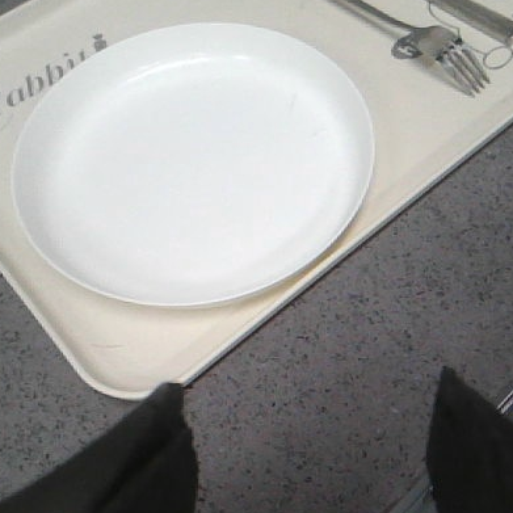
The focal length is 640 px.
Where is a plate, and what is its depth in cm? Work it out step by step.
Location: (194, 163)
Edge pixels: (13, 165), (371, 165)
Size in the image = 371 - 13 = 358 px
Real size ≈ 18.3 cm
Distance = focal length × real size / size in the image = 640 × 18.3 / 358 = 32.7 cm
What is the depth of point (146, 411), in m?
0.10
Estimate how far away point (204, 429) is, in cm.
28.0
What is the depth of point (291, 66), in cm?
36.9
